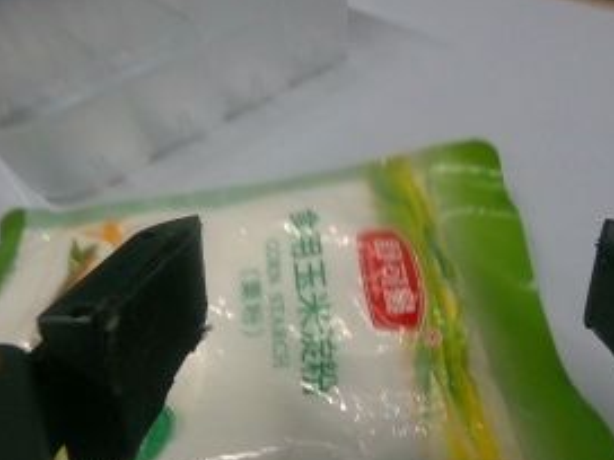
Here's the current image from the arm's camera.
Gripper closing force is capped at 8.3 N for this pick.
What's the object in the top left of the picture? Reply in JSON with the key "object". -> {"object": "translucent plastic container"}
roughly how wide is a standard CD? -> A standard CD is about 12 cm across.
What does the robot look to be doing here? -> It looks to be lining up its open gripper to grasp the packet below it.
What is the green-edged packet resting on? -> It's lying on a white surface.
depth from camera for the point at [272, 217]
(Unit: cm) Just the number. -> 18.9
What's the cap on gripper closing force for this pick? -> The closing force is capped at 8.3 N.
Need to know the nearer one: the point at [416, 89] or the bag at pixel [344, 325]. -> bag at pixel [344, 325]
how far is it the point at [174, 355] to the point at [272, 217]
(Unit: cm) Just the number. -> 11.2
